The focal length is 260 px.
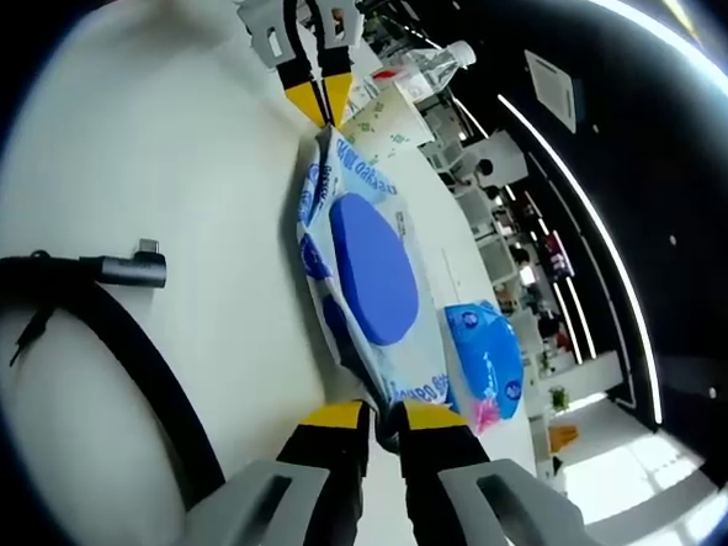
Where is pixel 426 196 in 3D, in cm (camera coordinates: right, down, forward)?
(12.4, -15.4, 49.9)

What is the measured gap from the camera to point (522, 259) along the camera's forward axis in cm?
286.8

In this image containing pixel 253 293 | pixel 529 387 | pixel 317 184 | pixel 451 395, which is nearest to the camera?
pixel 253 293

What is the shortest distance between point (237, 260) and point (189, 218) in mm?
29

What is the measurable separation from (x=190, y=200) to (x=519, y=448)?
2.396 feet

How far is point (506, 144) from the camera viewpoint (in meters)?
3.784

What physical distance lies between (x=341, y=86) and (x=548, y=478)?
11.687ft

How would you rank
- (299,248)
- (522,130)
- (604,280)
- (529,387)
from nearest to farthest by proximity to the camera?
1. (299,248)
2. (529,387)
3. (604,280)
4. (522,130)

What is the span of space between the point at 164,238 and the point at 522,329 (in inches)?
116.17

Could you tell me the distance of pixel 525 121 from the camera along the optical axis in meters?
3.289

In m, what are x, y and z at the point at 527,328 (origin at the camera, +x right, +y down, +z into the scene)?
(1.731, 0.573, 2.342)

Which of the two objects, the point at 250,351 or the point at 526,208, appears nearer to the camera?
the point at 250,351

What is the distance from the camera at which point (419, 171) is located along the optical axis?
0.563 meters

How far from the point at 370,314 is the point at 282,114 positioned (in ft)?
0.581

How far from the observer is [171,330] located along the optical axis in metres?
0.070

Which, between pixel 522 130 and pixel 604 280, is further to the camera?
pixel 522 130

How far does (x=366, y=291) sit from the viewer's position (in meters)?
0.154

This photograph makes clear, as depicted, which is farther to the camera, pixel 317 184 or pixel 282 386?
pixel 317 184

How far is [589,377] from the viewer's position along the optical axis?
3.064 meters

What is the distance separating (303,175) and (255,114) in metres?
0.063

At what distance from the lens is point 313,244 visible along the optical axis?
0.133 m

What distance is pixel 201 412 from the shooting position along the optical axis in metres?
0.066

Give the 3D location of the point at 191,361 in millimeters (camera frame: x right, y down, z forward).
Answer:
(-60, 29, 72)
